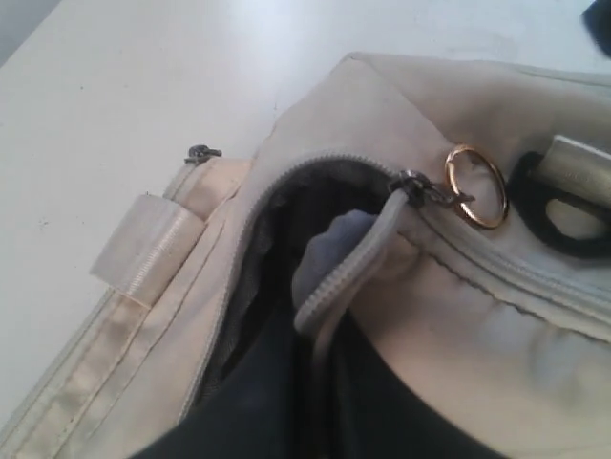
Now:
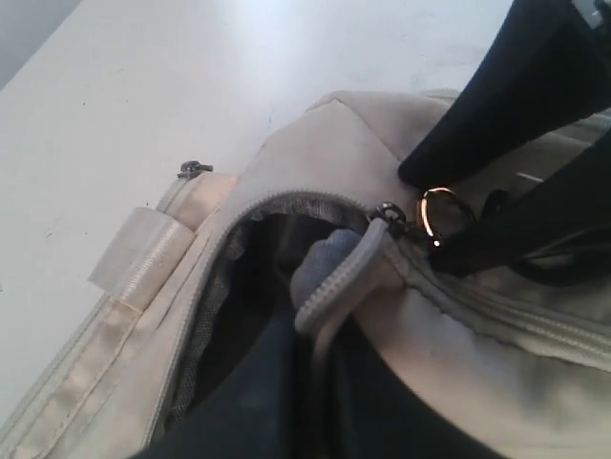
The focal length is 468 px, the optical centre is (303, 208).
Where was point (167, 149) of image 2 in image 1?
[168, 136]
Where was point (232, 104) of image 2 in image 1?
[236, 90]
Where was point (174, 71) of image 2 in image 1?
[175, 55]
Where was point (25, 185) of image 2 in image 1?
[20, 173]
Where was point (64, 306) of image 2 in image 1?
[61, 300]
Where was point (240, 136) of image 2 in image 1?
[244, 123]
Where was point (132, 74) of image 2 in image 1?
[131, 57]
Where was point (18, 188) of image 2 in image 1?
[13, 176]
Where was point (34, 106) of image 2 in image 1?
[30, 91]
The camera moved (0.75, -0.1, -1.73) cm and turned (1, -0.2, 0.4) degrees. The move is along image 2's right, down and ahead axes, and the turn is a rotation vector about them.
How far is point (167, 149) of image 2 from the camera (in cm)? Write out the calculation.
In image 1: (168, 136)
Lens distortion: small
With the camera's turn undone = (168, 136) rotated by (-1, 0.2, -0.4) degrees = (170, 145)
Shift in y = 145 - 149 = -4 px, too small to triangulate
Depth: about 42.4 cm
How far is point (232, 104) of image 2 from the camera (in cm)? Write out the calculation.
In image 1: (236, 90)
Lens distortion: small
With the camera's turn undone = (236, 90) rotated by (-1, 0.2, -0.4) degrees = (237, 99)
Shift in x = 237 - 232 = 5 px, too small to triangulate
Depth: about 44.7 cm
